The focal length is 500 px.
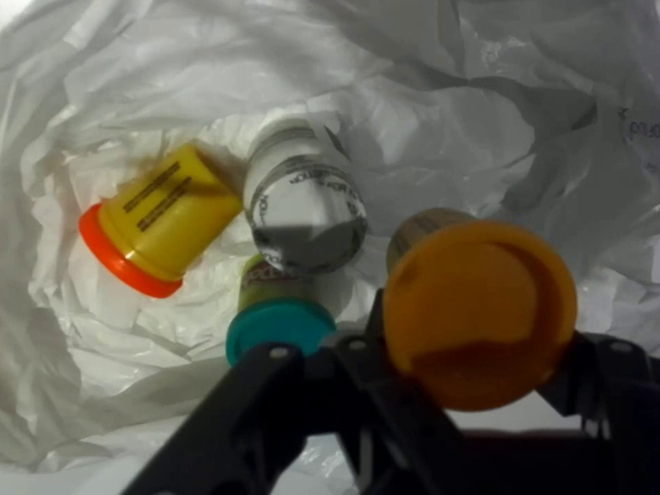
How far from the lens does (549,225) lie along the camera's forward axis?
0.818ft

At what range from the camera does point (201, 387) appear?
27.6 centimetres

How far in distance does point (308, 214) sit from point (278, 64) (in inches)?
2.80

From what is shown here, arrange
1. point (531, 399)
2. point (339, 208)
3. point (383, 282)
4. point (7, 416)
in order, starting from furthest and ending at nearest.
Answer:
point (531, 399), point (383, 282), point (7, 416), point (339, 208)

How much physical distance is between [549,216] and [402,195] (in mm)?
76

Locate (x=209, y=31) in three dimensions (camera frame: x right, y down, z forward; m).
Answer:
(-0.045, -0.082, 0.195)

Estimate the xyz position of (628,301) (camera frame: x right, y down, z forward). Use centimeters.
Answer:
(13.4, 2.4, 21.8)

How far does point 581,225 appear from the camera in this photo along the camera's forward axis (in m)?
0.23

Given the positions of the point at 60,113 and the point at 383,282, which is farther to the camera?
the point at 383,282

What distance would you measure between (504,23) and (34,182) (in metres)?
0.20

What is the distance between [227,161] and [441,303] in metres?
0.14

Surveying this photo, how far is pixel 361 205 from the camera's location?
175mm

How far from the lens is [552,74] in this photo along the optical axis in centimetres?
21.7

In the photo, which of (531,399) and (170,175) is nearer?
(170,175)

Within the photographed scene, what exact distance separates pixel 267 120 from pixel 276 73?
0.074ft

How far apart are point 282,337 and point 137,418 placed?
3.74 inches

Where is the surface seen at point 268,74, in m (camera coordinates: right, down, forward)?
(-0.025, -0.070, 0.206)

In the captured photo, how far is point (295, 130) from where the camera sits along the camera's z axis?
21.3cm

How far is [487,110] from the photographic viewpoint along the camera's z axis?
24.7 centimetres

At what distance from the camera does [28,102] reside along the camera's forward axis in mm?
189

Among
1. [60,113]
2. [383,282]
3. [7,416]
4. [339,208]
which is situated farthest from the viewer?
[383,282]

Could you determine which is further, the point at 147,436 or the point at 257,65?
the point at 147,436

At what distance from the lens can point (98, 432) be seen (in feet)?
0.82
